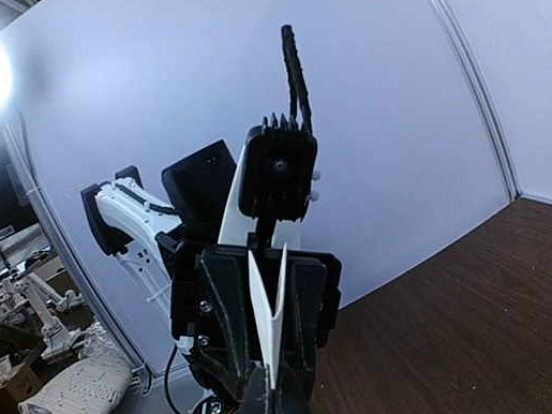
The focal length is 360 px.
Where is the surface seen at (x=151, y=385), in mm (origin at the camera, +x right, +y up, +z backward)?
(-289, -424, -755)

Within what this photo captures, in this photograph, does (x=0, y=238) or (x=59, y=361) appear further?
(x=59, y=361)

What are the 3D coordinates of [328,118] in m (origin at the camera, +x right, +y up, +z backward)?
(0.108, 0.181, -0.726)

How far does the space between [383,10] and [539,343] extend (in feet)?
2.327

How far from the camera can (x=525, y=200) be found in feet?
2.337

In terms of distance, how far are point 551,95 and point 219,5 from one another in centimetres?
69.7

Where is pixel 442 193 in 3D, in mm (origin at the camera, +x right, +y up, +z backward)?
(384, 28, -783)

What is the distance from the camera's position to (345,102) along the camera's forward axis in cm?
72.6

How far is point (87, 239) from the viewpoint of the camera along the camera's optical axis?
71.5 centimetres

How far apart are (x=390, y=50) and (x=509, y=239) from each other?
0.471 metres

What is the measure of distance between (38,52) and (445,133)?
3.081 ft

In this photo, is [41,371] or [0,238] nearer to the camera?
[0,238]

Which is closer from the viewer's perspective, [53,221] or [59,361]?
[53,221]

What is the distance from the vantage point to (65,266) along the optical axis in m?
0.720

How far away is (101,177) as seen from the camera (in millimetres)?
694

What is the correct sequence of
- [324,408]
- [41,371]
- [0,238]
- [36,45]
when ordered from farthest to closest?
[41,371]
[0,238]
[36,45]
[324,408]

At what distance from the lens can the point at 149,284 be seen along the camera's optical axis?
0.520 metres

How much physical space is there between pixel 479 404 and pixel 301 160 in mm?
396

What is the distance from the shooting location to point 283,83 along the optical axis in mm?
707

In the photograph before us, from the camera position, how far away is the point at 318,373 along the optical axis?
0.576m

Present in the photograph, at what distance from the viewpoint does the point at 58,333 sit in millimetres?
1175

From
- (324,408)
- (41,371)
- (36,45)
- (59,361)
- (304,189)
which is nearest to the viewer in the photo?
(304,189)

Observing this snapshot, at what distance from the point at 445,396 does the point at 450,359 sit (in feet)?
0.222
